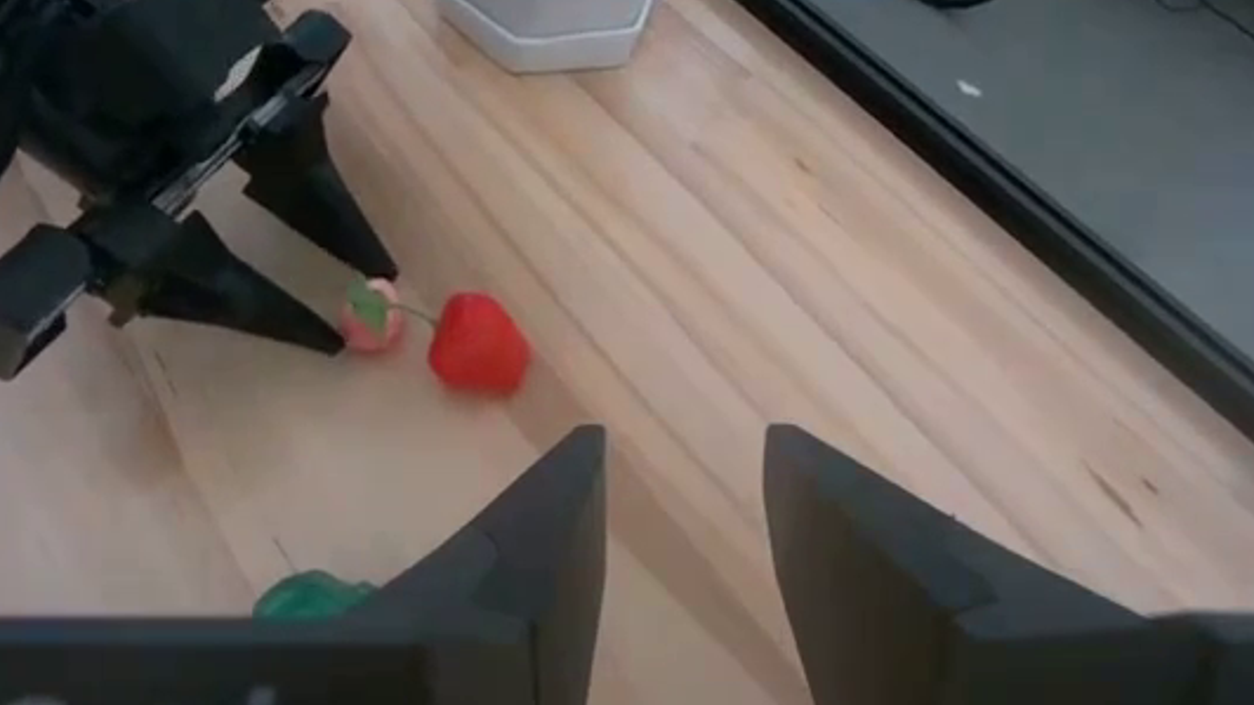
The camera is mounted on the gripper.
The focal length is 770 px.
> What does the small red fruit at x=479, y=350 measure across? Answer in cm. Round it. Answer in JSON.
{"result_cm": 4}
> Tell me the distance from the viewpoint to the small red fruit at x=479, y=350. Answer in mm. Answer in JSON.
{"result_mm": 301}
